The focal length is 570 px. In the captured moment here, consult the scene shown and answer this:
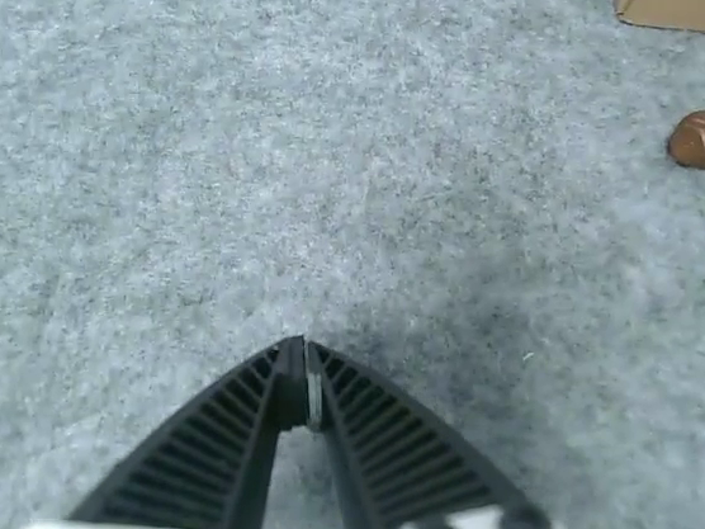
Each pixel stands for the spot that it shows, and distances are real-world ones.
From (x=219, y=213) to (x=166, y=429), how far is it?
0.315 feet

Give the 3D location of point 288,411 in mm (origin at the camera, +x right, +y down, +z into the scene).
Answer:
(-13, 30, 116)

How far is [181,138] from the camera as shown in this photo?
0.627ft

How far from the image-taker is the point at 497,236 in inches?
7.36

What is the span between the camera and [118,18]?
20.9 cm

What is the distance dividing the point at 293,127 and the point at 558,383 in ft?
0.389

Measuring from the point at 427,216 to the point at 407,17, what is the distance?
8.7 cm

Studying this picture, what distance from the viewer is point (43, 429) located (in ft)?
0.499

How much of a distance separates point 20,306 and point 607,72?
0.217m

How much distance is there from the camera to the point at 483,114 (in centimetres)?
20.6

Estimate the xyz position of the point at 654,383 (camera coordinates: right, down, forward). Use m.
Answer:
(0.089, 0.035, 0.172)

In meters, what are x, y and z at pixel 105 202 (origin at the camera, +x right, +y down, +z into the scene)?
(-0.078, -0.020, 0.180)

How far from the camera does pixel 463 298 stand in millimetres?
177

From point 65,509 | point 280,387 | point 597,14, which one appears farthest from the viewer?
point 597,14

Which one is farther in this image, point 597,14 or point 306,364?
point 597,14

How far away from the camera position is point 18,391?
0.510ft

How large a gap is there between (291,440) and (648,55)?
19.6cm

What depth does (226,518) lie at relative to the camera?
3.19 inches

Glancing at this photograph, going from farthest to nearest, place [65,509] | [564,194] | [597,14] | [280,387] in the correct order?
[597,14], [564,194], [65,509], [280,387]

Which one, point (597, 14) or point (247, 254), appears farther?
point (597, 14)

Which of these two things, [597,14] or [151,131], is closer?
[151,131]

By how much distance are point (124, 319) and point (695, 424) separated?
16.8cm

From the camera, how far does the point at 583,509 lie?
157 mm
